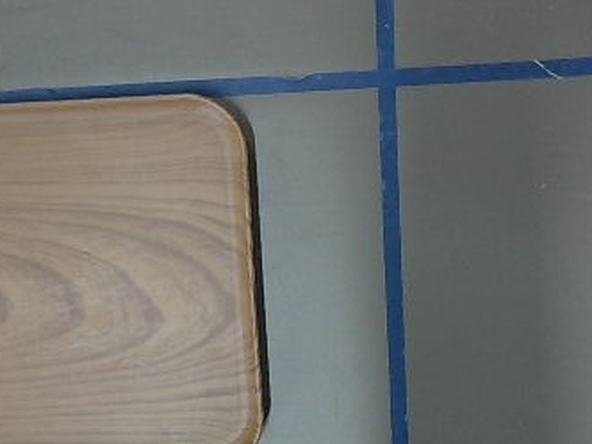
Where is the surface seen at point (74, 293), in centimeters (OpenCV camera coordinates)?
(-13.2, 4.3, 49.3)

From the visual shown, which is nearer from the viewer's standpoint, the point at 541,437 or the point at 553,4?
the point at 553,4

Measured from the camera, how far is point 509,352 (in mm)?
491

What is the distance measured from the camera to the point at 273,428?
0.502 metres

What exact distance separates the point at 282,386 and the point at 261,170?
0.430ft

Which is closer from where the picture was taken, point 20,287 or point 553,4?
point 553,4

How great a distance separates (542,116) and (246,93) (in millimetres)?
169

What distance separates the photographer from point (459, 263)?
0.485m

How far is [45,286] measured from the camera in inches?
19.42

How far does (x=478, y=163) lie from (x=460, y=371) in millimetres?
125

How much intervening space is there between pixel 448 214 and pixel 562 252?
71mm

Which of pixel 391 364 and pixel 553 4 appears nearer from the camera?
pixel 553 4

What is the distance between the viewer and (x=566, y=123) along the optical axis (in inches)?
18.59

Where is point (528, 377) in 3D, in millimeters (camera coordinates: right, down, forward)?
(140, 93, 493)

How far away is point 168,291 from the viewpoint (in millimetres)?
491

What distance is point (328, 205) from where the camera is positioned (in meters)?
0.483

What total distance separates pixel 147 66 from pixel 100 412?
0.210m

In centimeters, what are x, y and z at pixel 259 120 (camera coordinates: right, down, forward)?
(-2.1, -5.8, 47.7)

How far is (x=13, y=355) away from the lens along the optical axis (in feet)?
1.640

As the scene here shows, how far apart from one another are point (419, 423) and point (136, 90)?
26.0 centimetres

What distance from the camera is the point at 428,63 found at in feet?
1.543
